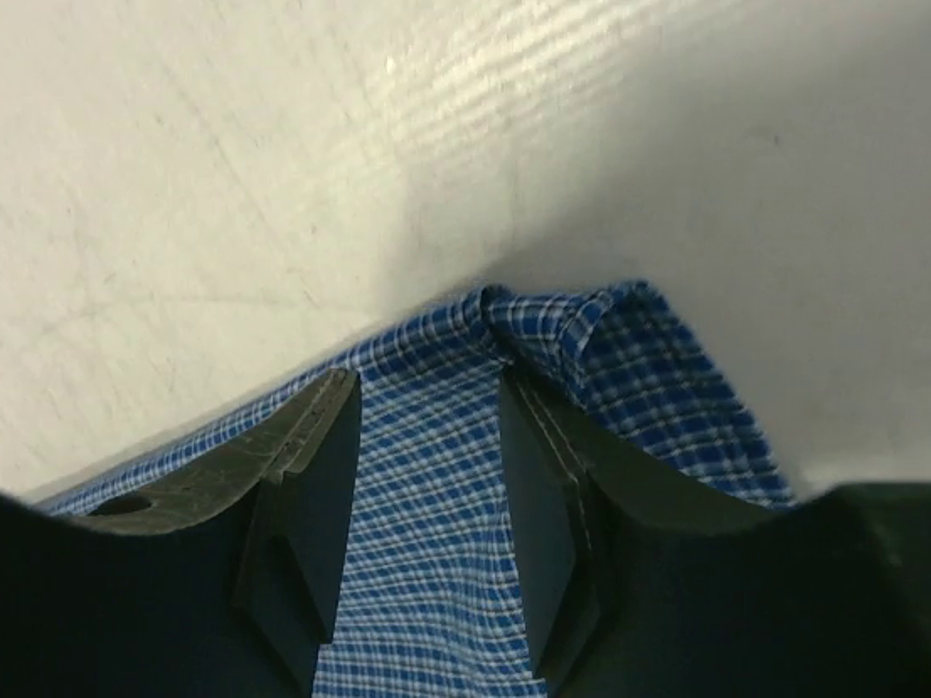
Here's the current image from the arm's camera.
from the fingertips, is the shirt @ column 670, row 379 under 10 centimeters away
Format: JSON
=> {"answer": true}
